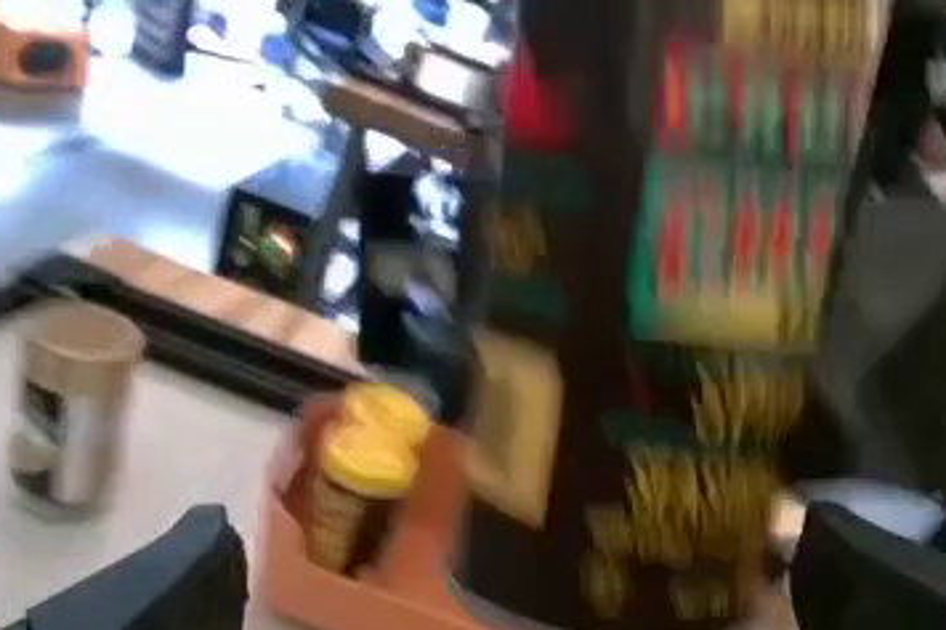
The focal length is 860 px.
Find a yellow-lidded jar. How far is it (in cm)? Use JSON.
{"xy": [368, 463], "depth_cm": 44.5}
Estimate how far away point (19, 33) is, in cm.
368.5
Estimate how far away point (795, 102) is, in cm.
10.1
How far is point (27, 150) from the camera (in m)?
3.23
